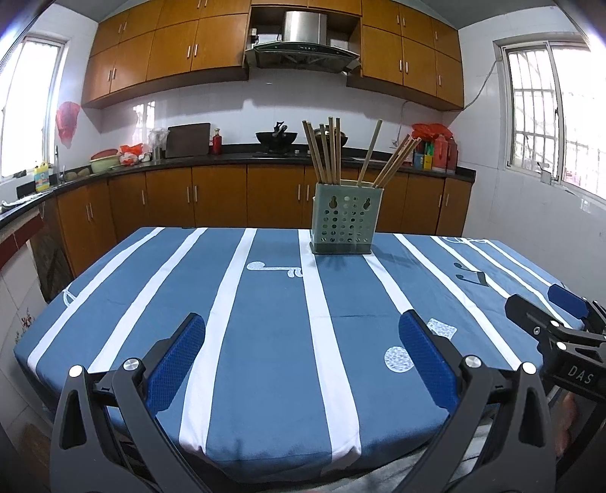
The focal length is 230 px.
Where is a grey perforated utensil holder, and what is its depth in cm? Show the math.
Pixel: (345, 211)
Edges: (312, 215), (377, 220)
Apparent size = √((377 − 312)² + (220 − 215)²) = 65 px
Actual size ≈ 13.2 cm
Distance = focal length × actual size / apparent size = 230 × 13.2 / 65 = 46.7 cm
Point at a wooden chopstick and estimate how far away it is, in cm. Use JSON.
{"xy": [322, 139], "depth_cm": 35.1}
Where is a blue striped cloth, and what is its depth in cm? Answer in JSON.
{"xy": [302, 384], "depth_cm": 20.1}
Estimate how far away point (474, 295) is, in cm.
34.3
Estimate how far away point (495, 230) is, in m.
1.439
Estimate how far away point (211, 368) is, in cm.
20.5
